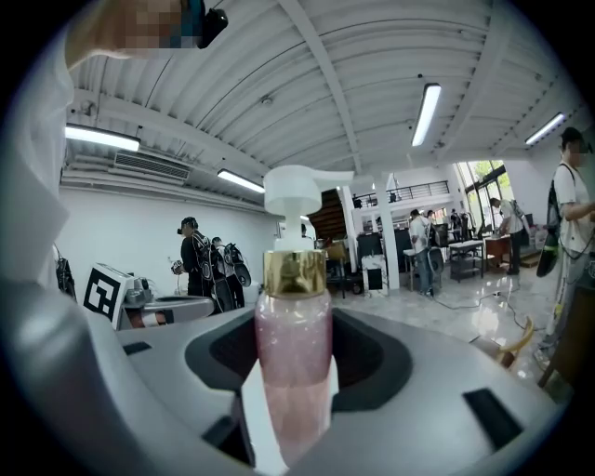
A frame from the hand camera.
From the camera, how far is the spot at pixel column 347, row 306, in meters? Roughly 2.438 meters.
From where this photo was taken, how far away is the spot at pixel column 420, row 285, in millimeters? Roughly 2159 millimeters.
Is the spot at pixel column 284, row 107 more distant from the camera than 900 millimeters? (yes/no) Yes.
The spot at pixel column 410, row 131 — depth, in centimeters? Roughly 172.0 centimeters.
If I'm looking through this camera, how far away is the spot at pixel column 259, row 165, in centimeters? Roughly 245.9 centimeters.
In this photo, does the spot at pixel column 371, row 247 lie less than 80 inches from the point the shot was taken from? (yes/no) No.
